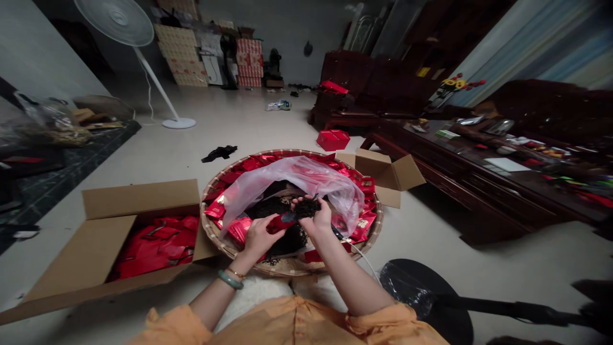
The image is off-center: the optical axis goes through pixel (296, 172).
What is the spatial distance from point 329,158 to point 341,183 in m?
0.223

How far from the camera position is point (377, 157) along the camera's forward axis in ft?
4.052

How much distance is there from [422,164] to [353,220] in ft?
3.857

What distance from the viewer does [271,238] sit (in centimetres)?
38.5

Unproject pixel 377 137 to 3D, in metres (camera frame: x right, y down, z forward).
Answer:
(0.843, -0.478, 1.549)

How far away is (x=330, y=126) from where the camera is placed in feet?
6.114

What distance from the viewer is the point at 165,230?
67.3cm

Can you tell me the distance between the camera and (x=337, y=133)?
5.777 feet

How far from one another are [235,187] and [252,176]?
0.077m

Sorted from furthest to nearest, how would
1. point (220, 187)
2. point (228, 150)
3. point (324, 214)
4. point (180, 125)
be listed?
1. point (180, 125)
2. point (228, 150)
3. point (220, 187)
4. point (324, 214)

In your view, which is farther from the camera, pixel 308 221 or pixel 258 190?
pixel 258 190

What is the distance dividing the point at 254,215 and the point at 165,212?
1.846 ft

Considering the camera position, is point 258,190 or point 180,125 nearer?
point 258,190

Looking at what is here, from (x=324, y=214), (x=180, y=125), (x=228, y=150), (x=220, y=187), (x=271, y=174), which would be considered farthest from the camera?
(x=180, y=125)

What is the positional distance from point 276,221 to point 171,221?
0.557 metres

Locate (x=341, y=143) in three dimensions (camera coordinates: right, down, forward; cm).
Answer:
(52.3, -44.0, 170.9)

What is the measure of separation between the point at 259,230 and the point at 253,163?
34.7 centimetres

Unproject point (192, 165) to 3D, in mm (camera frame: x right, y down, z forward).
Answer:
(-908, -75, 1312)

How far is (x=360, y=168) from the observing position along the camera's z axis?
1.688 meters

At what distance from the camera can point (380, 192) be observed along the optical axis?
2.977ft

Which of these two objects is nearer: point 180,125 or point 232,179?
point 232,179

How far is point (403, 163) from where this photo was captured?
106.8 cm

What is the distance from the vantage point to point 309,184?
19.70 inches
